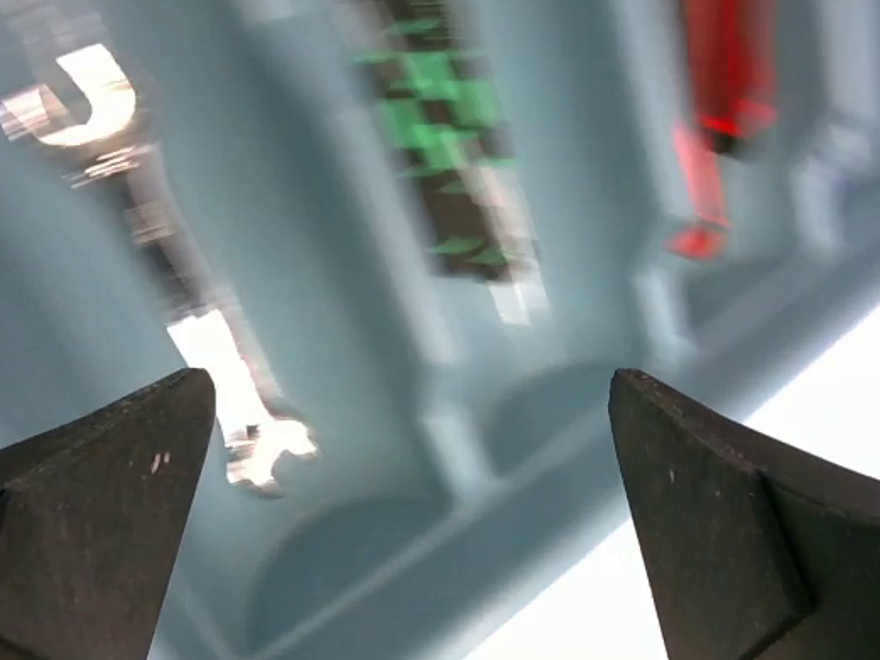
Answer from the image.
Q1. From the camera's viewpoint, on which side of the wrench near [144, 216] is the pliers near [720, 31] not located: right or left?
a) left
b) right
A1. a) left

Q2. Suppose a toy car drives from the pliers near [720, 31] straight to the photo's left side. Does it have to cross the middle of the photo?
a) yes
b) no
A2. a) yes

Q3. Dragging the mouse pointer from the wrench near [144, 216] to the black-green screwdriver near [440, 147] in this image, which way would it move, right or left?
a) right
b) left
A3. a) right

